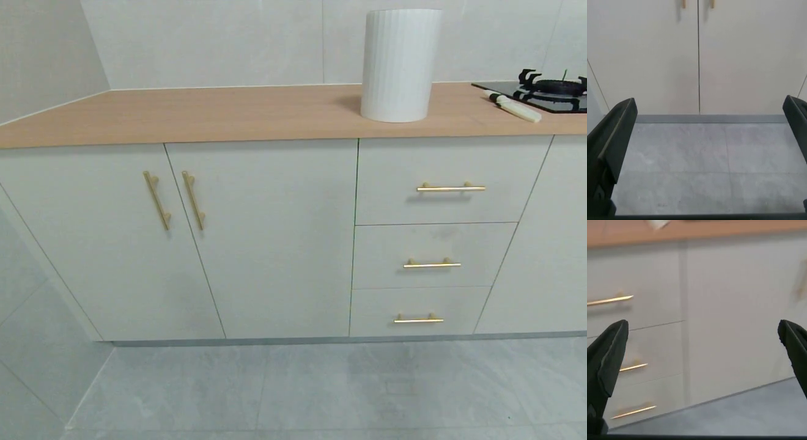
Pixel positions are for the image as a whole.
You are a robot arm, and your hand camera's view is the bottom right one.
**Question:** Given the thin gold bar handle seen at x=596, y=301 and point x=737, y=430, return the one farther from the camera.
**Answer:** Point x=737, y=430.

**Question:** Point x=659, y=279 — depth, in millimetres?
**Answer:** ~460 mm.

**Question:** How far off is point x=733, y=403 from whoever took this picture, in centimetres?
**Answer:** ~98.2 cm.

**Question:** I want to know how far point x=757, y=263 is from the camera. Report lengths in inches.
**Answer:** ~20.5 in.

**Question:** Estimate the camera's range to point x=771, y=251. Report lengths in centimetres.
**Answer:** ~50.8 cm.

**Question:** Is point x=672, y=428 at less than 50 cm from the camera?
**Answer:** Nope.

